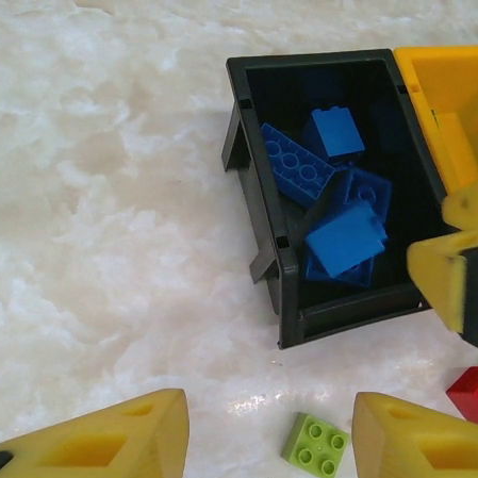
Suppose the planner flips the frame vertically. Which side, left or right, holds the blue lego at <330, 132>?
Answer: right
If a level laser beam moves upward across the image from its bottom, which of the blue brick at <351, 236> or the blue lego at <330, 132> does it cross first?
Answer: the blue brick
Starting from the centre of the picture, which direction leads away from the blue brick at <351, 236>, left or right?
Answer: left
